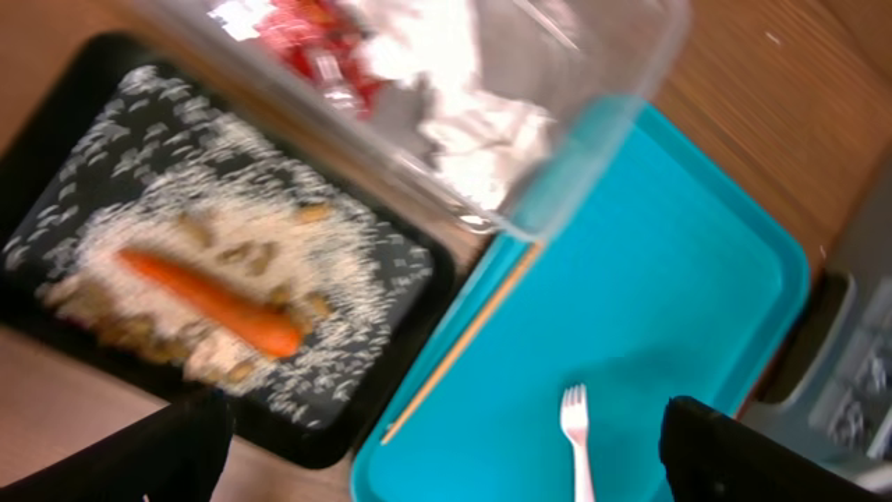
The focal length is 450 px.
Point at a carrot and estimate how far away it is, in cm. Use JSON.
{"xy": [265, 328], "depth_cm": 30.8}
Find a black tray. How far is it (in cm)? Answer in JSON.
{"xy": [314, 448], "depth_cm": 34.2}
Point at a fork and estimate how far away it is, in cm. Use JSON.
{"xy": [574, 409], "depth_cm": 40.2}
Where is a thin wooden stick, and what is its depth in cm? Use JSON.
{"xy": [534, 251], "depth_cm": 37.9}
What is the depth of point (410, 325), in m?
0.357
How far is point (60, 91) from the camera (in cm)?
26.8
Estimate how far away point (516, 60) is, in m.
0.358
